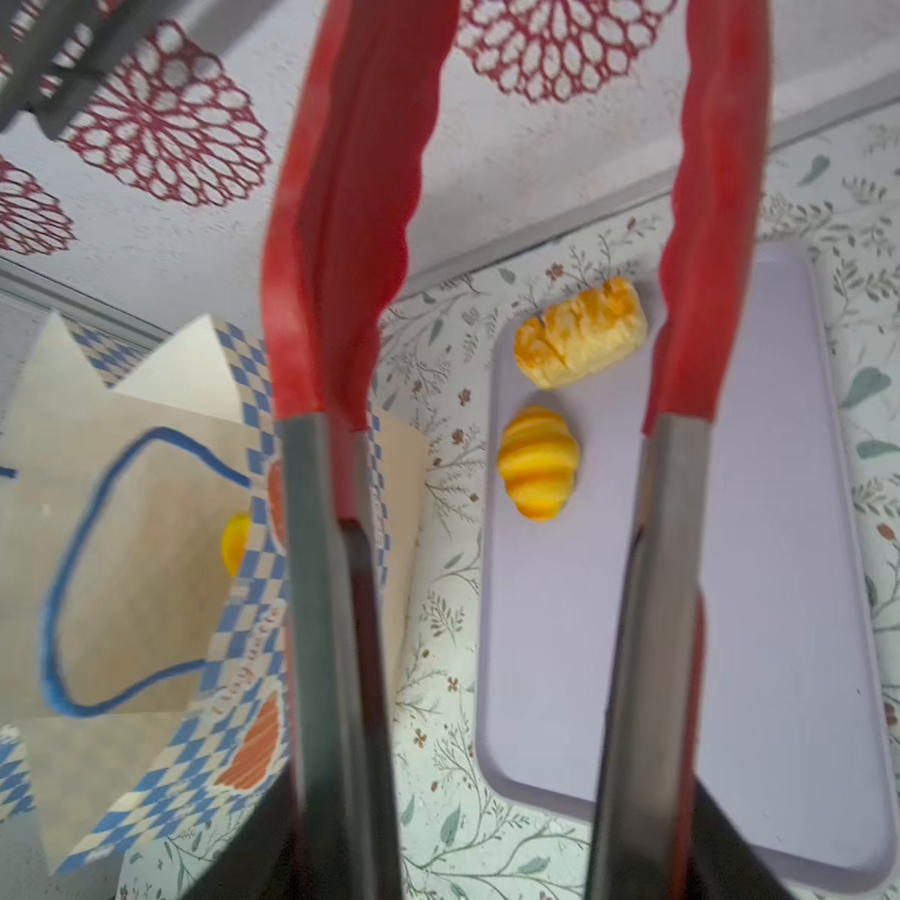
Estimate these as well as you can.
Query: Judging by the image, how wide do you think the glossy yellow roll seen at <540, 454> is (centimeters)? Format: JSON
Result: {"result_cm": 6.4}
Query: What is the depth value of the lilac tray seen at <795, 770> (centimeters)? Format: JSON
Result: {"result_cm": 29.4}
Query: Straight-line distance, the glossy yellow roll seen at <540, 454> to the lilac tray seen at <795, 770> (centimeters)? Format: JSON
Result: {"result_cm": 24.4}
